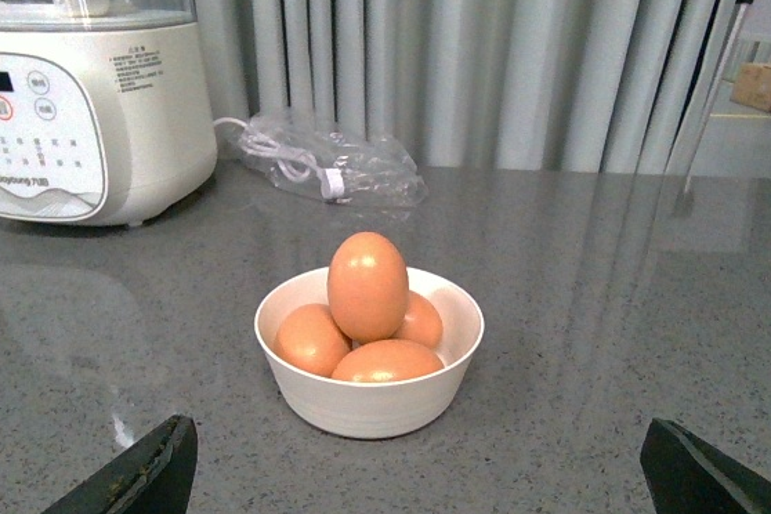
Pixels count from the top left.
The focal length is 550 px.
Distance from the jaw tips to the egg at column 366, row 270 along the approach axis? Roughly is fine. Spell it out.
Seventeen centimetres
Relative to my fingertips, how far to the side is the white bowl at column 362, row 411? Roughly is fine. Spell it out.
One centimetre left
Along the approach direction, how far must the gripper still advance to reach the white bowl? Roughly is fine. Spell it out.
Twelve centimetres
